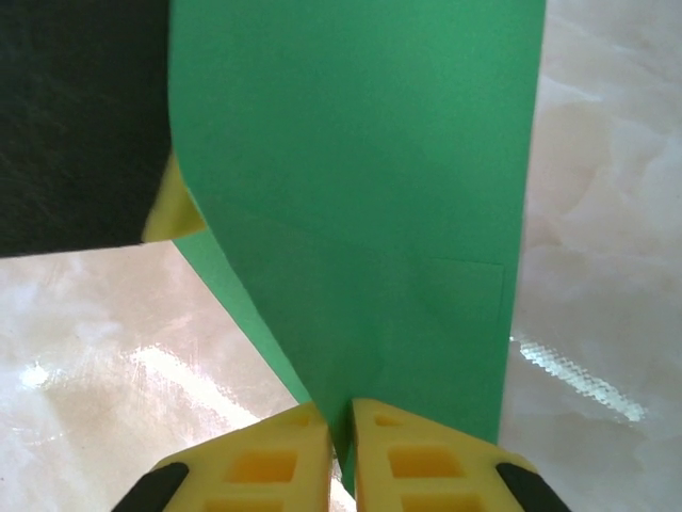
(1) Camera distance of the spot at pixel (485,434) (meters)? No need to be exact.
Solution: 0.10 meters
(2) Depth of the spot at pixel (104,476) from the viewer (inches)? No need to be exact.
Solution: 5 inches
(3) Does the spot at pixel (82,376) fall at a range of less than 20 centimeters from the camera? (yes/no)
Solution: Yes
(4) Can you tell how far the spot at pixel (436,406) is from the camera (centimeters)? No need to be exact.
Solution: 10 centimeters
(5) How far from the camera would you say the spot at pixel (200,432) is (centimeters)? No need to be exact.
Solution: 12 centimeters
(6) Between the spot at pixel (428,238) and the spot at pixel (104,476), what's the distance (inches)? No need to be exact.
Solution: 5 inches
